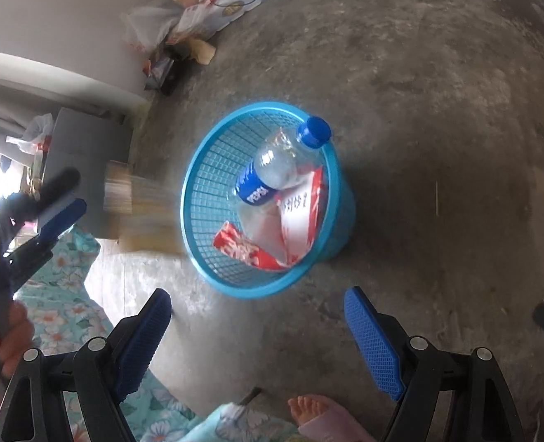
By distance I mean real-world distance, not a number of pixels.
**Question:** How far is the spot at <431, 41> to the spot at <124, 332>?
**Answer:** Around 650mm.

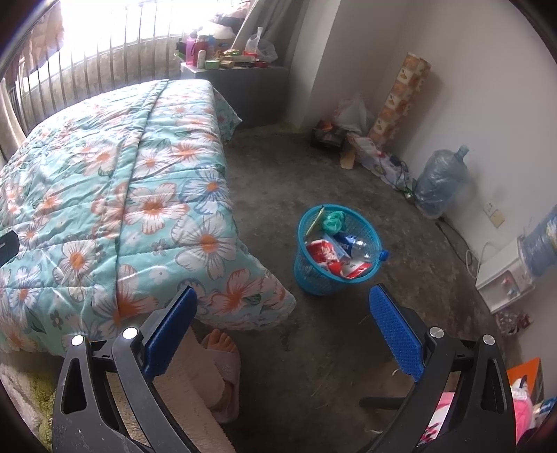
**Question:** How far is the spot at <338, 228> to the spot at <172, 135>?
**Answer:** Around 461mm.

